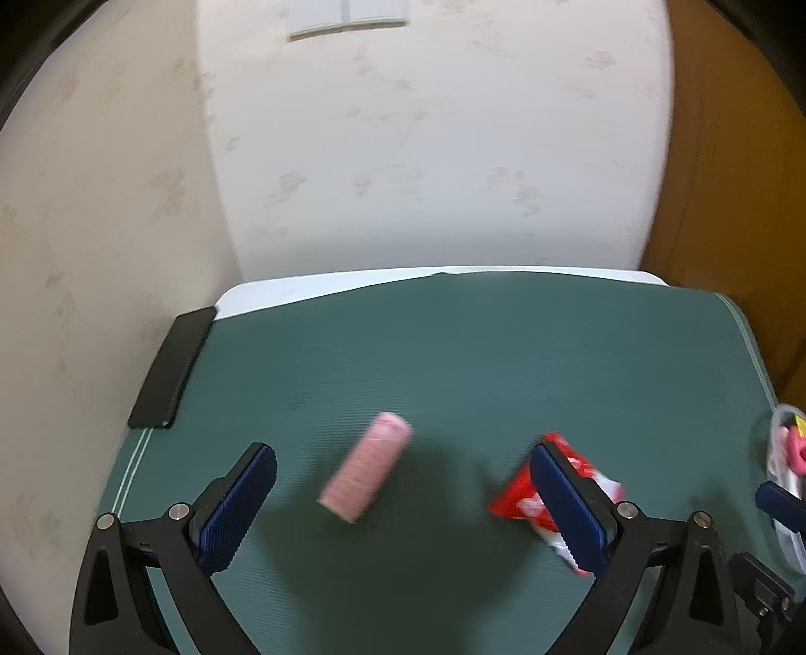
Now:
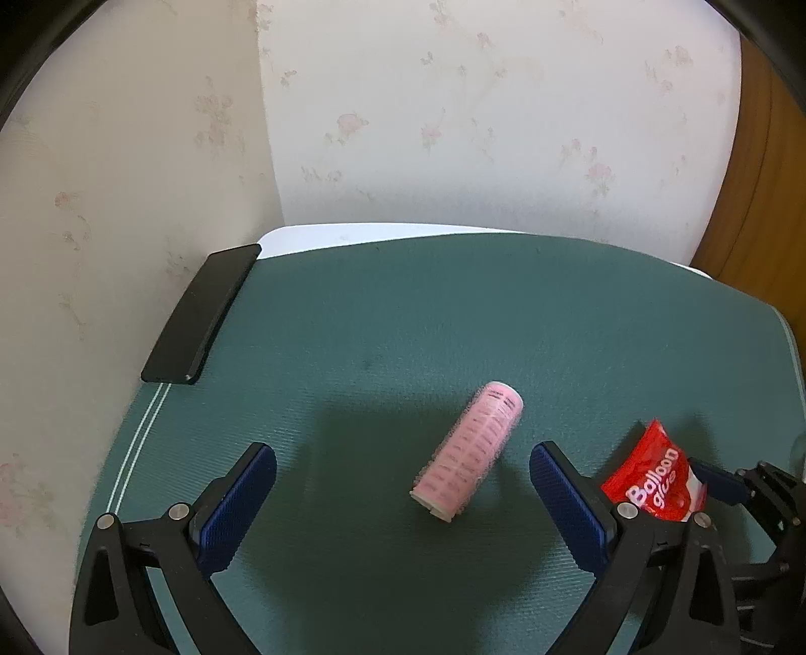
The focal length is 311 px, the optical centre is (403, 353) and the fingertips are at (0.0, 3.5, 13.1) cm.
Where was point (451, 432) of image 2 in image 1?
[349, 454]
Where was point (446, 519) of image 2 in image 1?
[347, 521]
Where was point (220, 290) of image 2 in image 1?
[187, 349]
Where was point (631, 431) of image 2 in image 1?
[531, 443]
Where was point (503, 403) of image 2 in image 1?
[392, 429]
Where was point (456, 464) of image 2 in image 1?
[352, 479]
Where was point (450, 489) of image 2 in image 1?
[347, 498]
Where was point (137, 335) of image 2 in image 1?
[122, 390]
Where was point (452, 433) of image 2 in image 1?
[349, 455]
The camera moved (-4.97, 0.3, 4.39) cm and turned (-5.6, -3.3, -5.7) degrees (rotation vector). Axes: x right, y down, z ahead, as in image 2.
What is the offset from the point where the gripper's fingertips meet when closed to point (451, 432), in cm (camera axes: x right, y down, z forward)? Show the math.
Same point in image 1: (349, 454)
Lens distortion: small
Without the rotation = (349, 454) rotated by (5.6, 3.3, 5.7) degrees = (360, 416)
Parallax in x = 360 - 451 = -91 px
Pixels from centre = 360 - 403 = -43 px
Depth = (focal length × move right - pixels from centre × move ahead) / parallax = (311 × (-4.97) - (-43) × 4.39) / (-91) = (-1545.67 - (-188.77)) / (-91) = -1356.9 / (-91) = 14.9 cm
Right of the camera ≈ 2.4 cm
Down from the camera ≈ 3.9 cm
Offset = (right, down, depth) - fingertips = (2.4, 3.9, 14.9) - (0.0, 3.5, 13.1) = (2.4, 0.4, 1.8) cm
Between the fingers? no
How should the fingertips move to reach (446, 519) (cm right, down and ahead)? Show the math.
Same point in image 1: (347, 521)
Lens distortion: too large to triangulate
Estimated depth ≈ 12.5 cm
Right of the camera ≈ 1.9 cm
Down from the camera ≈ 7.4 cm
Offset = (right, down, depth) - fingertips = (1.9, 7.4, 12.5) - (0.0, 3.5, 13.1) = (1.9, 3.9, -0.6) cm
Between the fingers? no
